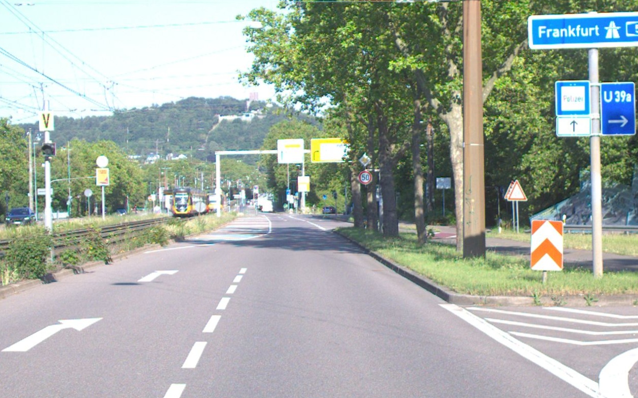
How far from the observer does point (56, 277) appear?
3215cm

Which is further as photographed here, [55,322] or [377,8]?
[377,8]

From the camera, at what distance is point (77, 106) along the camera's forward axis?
3643 centimetres

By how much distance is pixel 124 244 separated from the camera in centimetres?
4337

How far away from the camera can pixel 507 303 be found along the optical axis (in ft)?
86.2

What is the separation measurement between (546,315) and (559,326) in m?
2.25

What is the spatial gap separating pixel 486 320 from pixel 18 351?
7789 mm

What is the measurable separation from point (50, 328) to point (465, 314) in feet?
20.2

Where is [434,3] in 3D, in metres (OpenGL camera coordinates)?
(3.22, 5.39, -48.56)

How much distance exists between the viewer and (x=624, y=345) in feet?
64.8

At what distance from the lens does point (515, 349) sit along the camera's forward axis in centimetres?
1881

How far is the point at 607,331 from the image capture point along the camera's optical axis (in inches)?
842

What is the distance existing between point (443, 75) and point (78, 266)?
585 inches

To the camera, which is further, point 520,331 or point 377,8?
point 377,8

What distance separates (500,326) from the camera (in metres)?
22.3

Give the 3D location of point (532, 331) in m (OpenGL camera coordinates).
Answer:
(2.63, -1.63, -21.59)

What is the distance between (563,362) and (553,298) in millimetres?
8594

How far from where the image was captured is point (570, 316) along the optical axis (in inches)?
964

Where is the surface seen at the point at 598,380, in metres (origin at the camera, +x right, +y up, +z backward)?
(2.50, -1.61, -15.65)

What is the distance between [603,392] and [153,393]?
3.75m
